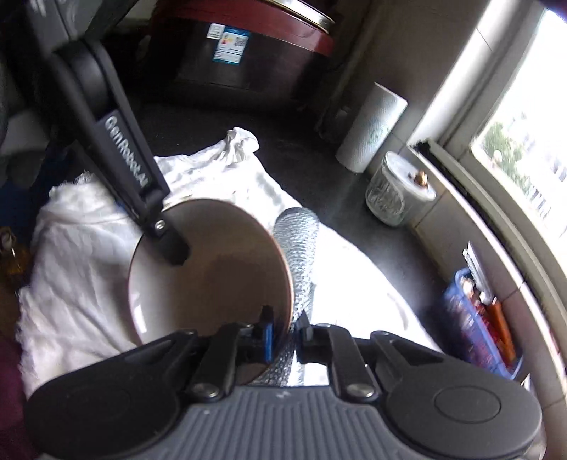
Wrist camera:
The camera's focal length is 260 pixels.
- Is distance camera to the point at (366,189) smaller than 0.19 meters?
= nope
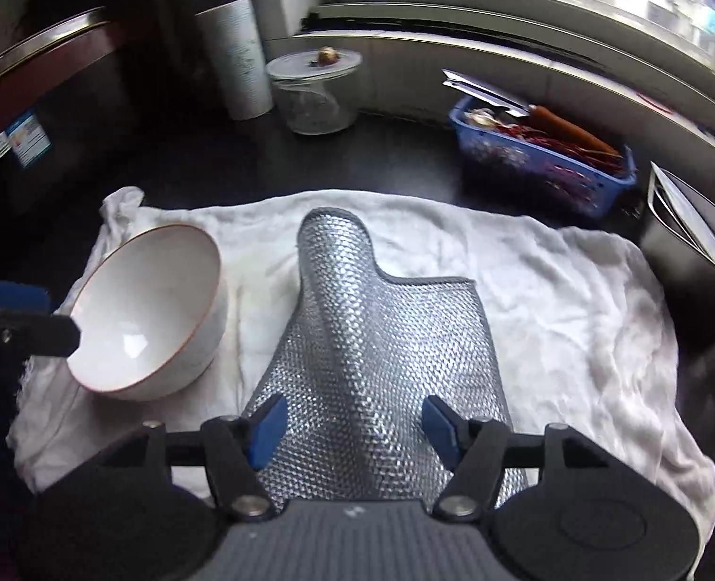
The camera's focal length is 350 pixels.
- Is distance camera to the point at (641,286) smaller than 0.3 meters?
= yep
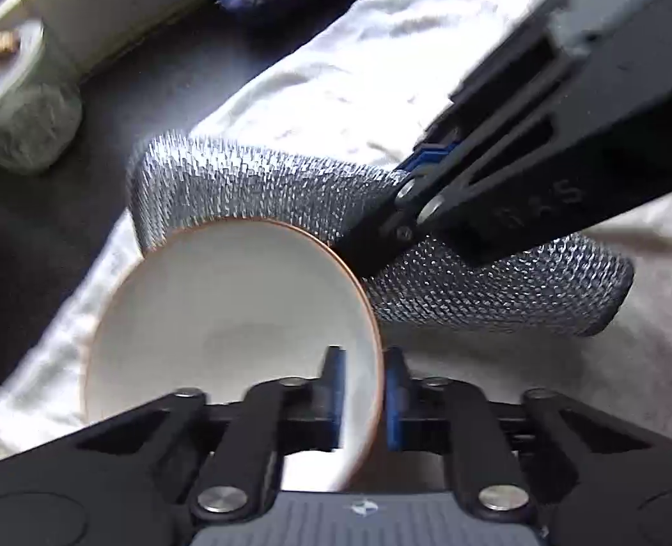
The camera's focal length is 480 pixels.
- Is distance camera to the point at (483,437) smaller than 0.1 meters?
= yep
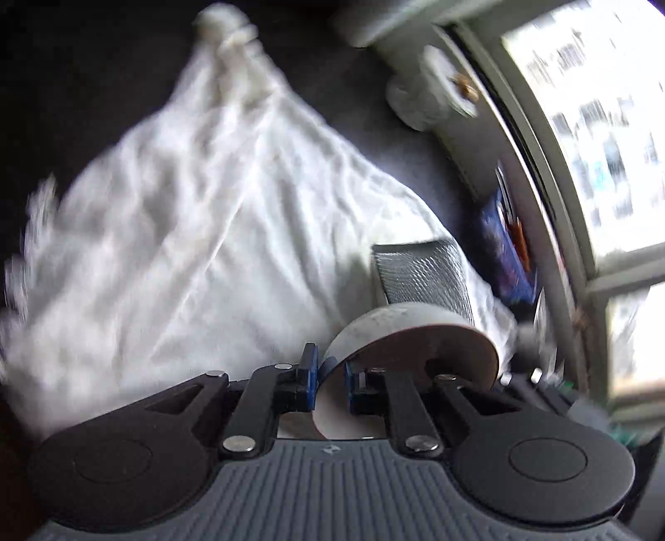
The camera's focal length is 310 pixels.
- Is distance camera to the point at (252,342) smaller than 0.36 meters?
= yep
